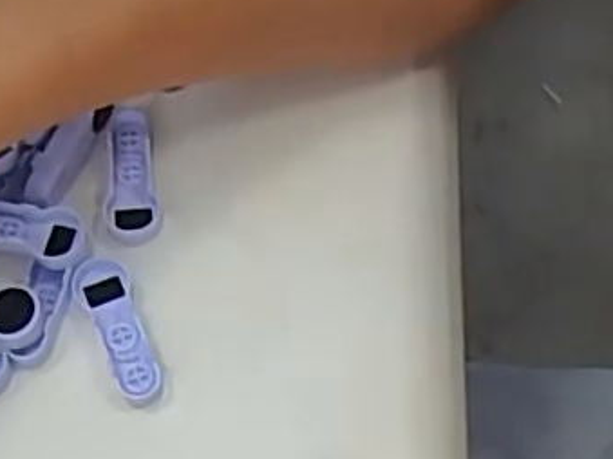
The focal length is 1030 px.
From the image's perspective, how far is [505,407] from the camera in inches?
20.60

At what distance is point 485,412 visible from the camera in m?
0.522

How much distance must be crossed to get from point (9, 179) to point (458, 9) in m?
0.163

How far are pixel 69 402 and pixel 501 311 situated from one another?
831mm

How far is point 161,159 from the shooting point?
0.360 meters

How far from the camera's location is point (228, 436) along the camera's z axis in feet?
1.028

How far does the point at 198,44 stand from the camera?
320mm

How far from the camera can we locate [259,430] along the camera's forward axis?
31.5 centimetres

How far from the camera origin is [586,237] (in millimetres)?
1220

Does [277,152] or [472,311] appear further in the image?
[472,311]

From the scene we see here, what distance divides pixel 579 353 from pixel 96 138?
844 millimetres

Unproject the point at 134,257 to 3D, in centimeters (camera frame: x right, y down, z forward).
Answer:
(-5.8, 0.9, 34.1)

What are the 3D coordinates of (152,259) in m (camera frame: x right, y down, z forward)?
(-0.051, 0.010, 0.341)

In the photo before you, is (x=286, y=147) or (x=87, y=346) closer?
(x=87, y=346)

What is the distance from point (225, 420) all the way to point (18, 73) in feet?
0.397

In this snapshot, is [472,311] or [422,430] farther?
[472,311]

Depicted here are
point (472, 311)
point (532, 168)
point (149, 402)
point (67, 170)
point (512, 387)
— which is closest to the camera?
point (149, 402)

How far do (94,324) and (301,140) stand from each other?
9.8 centimetres

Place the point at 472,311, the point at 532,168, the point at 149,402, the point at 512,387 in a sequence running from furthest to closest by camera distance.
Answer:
the point at 532,168 → the point at 472,311 → the point at 512,387 → the point at 149,402

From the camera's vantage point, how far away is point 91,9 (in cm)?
29.5

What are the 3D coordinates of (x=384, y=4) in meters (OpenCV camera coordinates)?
(0.024, -0.072, 0.343)

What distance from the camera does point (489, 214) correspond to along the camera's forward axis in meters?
1.218
